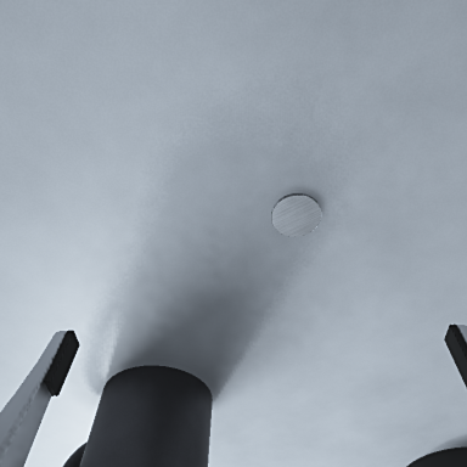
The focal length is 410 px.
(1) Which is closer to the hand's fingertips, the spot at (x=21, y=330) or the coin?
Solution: The coin
